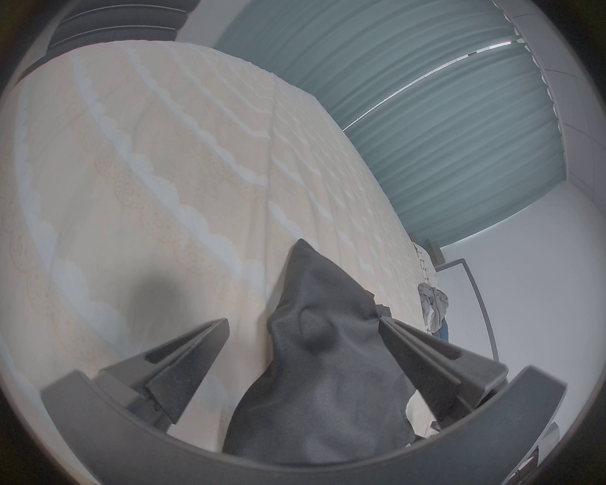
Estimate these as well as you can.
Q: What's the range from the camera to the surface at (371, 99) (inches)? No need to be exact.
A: Estimated at 39 inches.
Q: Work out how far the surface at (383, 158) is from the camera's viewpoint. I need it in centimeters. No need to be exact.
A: Somewhere near 128 centimeters.
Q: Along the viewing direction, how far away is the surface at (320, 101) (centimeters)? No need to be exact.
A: Its depth is about 113 centimeters.
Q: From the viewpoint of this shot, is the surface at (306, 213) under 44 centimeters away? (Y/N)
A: Y.
